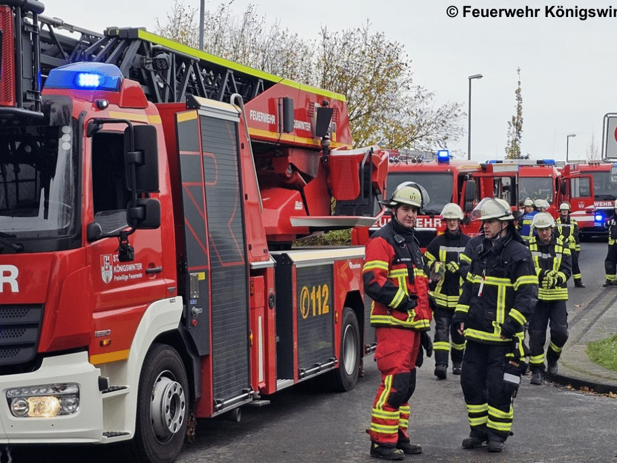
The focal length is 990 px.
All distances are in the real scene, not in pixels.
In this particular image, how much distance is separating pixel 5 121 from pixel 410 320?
317 centimetres

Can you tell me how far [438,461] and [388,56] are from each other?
2507 cm

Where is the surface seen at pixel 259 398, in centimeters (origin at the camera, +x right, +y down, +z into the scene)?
(-41, 138, 820)

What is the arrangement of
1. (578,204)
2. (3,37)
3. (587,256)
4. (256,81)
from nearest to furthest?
(3,37) < (256,81) < (587,256) < (578,204)

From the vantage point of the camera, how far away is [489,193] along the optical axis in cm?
2150

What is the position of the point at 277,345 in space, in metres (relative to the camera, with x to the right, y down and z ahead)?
(-0.26, 0.98, 8.55)

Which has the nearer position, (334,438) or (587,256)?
(334,438)

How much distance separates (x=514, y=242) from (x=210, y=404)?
8.76 ft

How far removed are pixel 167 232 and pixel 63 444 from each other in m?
1.65

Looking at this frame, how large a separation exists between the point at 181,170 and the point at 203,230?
1.62 feet

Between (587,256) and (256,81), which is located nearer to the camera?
(256,81)

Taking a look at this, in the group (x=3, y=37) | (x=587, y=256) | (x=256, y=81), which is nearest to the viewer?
(x=3, y=37)

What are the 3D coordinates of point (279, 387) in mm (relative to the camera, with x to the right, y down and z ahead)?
(-243, 1329, 8428)

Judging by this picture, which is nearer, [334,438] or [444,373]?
[334,438]

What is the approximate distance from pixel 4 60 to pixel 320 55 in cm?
2639

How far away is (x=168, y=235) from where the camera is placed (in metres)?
6.84

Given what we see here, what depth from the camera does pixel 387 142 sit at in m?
31.4

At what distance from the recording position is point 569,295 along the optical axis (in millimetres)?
19714

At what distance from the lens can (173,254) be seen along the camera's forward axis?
22.7ft

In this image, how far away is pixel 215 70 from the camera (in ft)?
30.2

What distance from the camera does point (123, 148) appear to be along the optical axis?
20.3ft

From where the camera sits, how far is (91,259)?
598 cm

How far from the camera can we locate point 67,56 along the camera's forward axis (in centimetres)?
760
